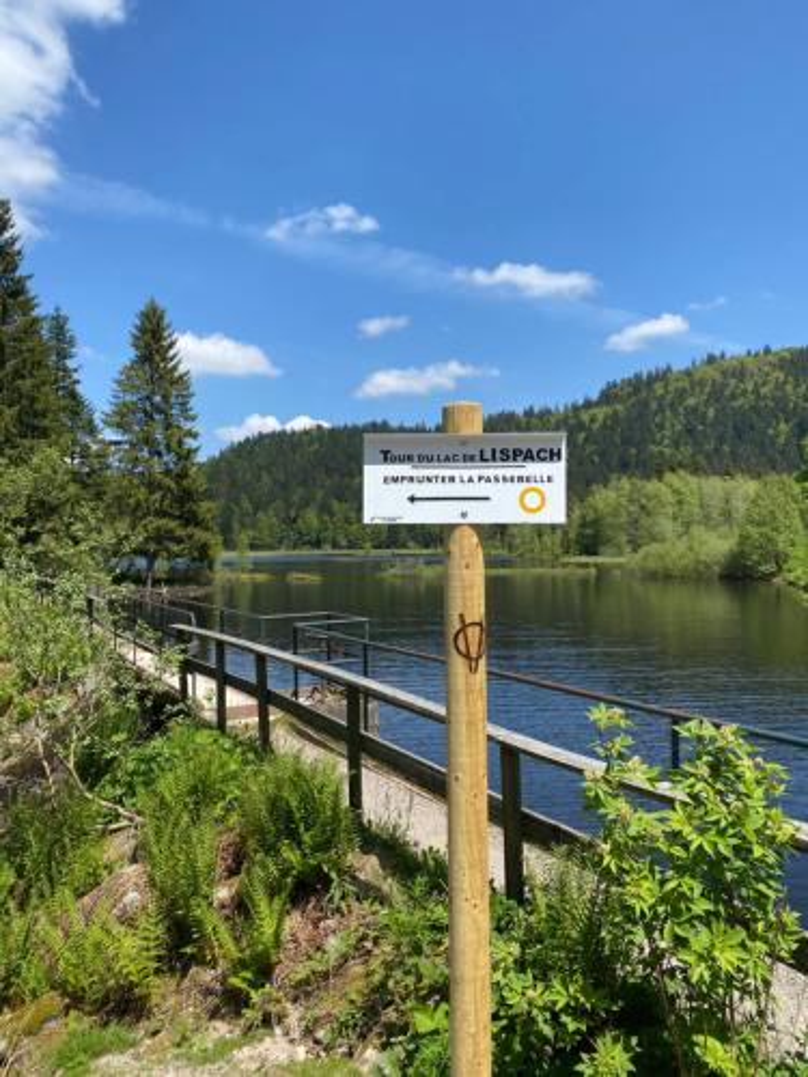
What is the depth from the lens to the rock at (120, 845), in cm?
671.1
